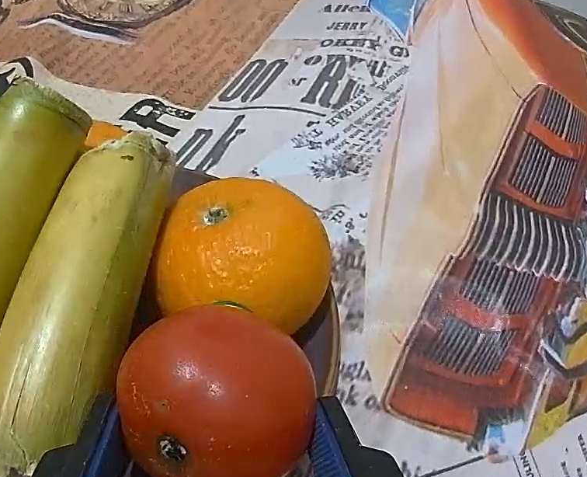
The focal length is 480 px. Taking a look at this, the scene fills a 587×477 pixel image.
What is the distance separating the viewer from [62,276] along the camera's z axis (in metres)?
0.117

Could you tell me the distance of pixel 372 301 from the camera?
17.6 cm

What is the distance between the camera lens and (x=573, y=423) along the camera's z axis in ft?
0.455

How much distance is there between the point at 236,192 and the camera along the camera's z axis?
15.5 cm

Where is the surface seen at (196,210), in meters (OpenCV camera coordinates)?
(-0.031, -0.009, 0.150)

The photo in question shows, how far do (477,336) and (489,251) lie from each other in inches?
1.80

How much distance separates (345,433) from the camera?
9.8cm

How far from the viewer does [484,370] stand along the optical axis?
0.155m

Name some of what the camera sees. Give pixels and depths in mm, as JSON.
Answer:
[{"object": "tomato", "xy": [217, 401], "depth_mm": 93}]

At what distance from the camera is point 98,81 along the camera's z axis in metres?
0.308

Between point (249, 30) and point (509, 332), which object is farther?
point (249, 30)

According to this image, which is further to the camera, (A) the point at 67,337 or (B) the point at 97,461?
(A) the point at 67,337

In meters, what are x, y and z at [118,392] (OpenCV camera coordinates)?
(-0.041, 0.036, 0.103)

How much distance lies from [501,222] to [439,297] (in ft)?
0.198

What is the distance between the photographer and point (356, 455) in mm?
90

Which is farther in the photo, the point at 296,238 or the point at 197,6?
the point at 197,6

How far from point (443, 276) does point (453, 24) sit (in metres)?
0.239

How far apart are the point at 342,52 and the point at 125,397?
0.913 ft
